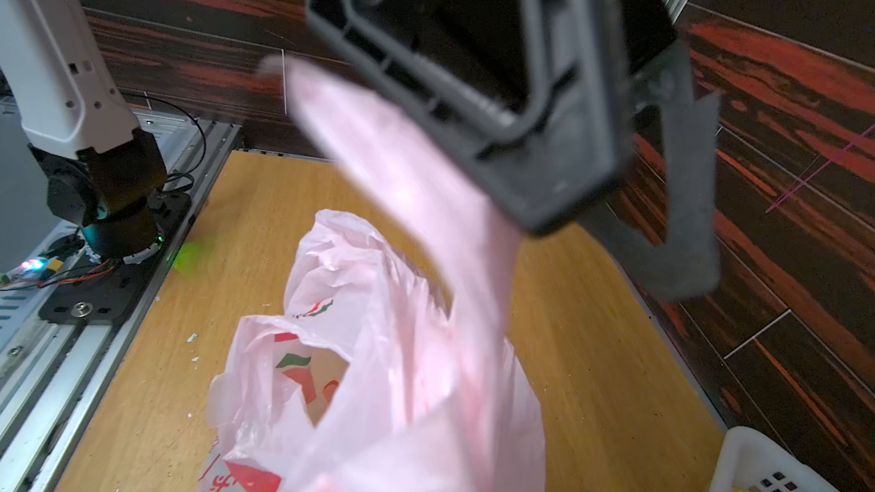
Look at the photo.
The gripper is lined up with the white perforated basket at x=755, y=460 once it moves 308 millimetres to the right and 244 millimetres down.
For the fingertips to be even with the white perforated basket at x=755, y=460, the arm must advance 137 millimetres.
